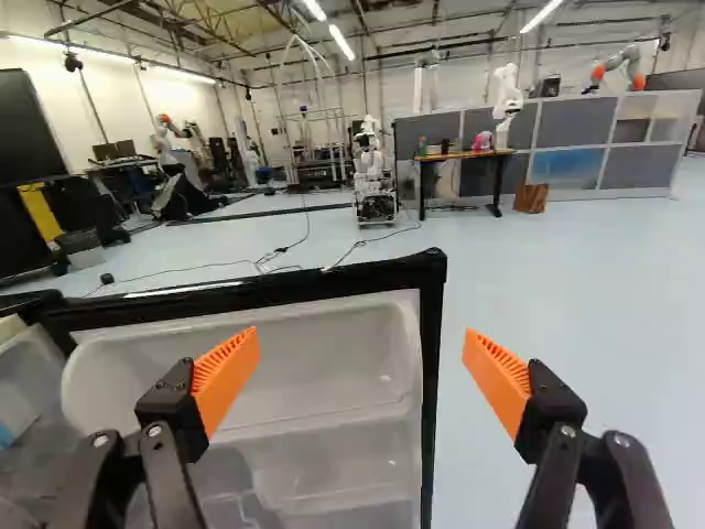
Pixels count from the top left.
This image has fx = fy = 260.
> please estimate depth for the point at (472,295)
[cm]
172.2 cm.
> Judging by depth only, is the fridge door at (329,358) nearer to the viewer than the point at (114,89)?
Yes.
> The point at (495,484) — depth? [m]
0.777 m.
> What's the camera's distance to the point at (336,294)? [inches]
11.5 in.
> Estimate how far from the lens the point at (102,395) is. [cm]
28.6 cm.
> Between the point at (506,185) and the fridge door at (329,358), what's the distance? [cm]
396.5 cm.
